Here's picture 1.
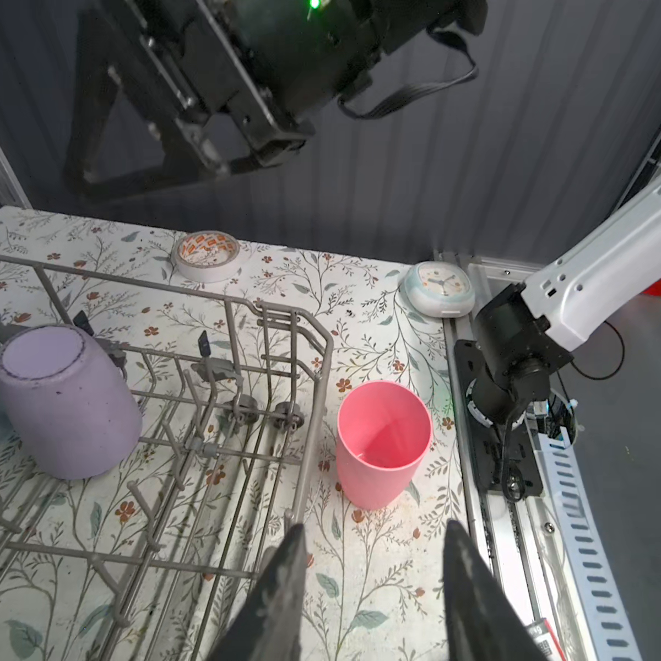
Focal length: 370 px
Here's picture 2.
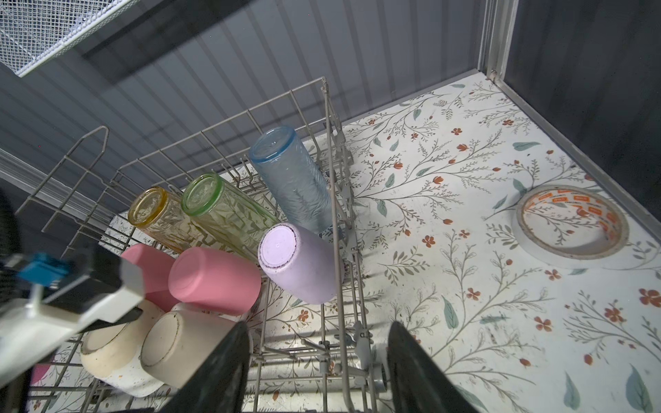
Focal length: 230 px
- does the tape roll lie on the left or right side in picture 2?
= right
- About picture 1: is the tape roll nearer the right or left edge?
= left
